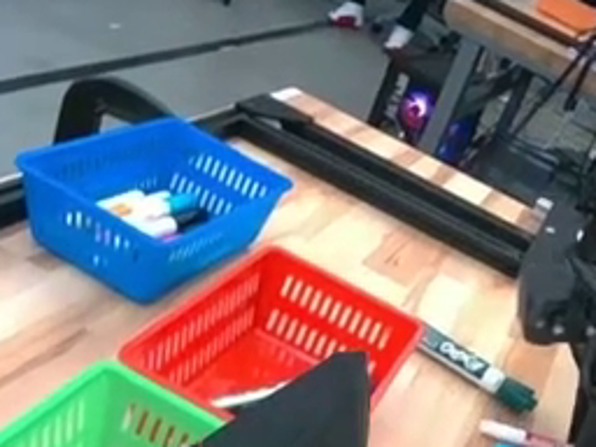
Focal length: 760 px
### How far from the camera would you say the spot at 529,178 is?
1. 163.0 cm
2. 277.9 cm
2. 277.9 cm

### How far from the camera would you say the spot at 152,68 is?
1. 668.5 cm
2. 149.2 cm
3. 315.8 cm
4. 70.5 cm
3. 315.8 cm

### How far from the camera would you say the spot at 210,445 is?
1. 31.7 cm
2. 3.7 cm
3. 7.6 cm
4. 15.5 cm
3. 7.6 cm

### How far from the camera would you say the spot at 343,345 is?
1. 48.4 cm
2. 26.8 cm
1. 48.4 cm

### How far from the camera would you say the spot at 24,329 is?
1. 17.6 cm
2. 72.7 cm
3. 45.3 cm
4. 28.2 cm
3. 45.3 cm

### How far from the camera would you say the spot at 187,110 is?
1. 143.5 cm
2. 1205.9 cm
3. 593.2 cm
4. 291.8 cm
4. 291.8 cm

